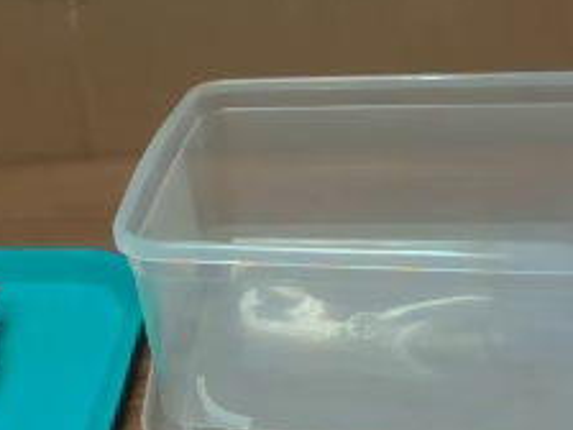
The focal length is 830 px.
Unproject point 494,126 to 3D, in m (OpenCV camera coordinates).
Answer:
(0.109, -0.048, 0.457)

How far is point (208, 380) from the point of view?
1.130ft

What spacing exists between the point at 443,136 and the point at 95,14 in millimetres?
275

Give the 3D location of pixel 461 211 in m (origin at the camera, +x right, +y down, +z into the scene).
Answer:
(0.097, -0.003, 0.483)

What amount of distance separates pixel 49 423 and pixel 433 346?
17.6 cm

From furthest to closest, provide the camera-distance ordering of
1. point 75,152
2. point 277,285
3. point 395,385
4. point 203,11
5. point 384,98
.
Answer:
point 75,152
point 203,11
point 384,98
point 395,385
point 277,285

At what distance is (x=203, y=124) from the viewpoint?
0.45m

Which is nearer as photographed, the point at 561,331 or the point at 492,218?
the point at 561,331

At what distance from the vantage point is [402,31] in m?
0.60

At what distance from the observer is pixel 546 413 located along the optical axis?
33.6 cm

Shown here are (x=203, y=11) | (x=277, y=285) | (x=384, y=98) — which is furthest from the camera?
(x=203, y=11)

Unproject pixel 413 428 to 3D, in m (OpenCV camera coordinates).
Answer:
(0.050, 0.086, 0.348)

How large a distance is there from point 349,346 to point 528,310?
0.215 ft

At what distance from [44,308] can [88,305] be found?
2.5cm

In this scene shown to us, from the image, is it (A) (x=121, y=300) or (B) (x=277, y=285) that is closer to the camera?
(B) (x=277, y=285)

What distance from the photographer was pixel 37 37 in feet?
1.95

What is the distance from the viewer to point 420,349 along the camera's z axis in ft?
1.05

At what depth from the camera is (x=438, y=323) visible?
12.23 inches

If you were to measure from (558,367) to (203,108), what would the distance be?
223 millimetres

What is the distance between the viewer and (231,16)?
0.59m

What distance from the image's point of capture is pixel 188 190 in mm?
418

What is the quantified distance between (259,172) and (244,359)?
163mm

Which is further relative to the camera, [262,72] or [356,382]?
[262,72]
